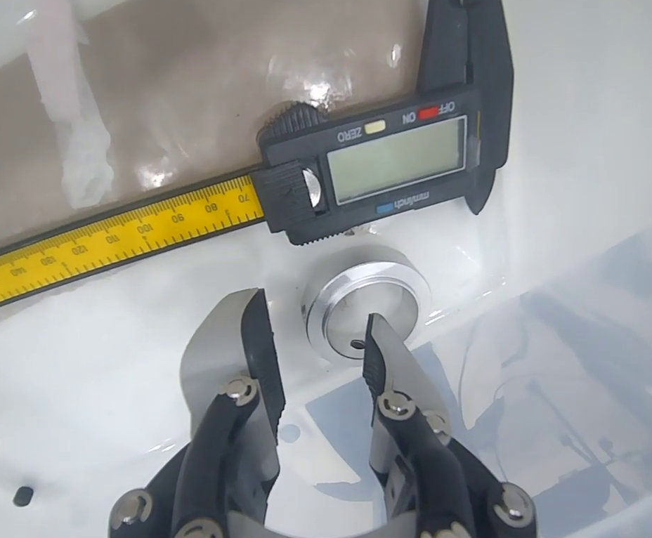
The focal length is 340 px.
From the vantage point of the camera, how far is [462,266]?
143 millimetres

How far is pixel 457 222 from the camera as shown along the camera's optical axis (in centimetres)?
13.3

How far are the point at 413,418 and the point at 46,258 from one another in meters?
0.114

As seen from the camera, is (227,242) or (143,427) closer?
(227,242)

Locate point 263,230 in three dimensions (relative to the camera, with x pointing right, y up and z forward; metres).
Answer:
(-0.021, 0.013, 0.117)

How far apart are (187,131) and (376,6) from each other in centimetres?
6.1

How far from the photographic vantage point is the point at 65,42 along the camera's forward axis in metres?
0.084

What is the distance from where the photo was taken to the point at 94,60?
0.286ft

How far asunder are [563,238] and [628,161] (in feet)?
0.123

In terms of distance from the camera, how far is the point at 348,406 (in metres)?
0.158

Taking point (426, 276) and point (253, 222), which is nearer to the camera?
point (253, 222)

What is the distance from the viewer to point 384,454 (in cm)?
8.0

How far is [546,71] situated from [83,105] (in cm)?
13.9

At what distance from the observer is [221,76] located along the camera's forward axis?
9.5 cm

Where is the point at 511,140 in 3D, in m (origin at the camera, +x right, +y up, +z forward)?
(0.065, 0.045, 0.123)

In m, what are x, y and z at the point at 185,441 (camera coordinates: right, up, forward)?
(-0.070, -0.084, 0.153)

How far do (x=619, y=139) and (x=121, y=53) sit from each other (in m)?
0.170

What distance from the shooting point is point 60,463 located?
0.467ft

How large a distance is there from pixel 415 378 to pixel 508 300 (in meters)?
0.085

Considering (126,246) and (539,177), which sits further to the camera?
(539,177)

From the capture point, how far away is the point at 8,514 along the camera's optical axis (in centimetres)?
15.0
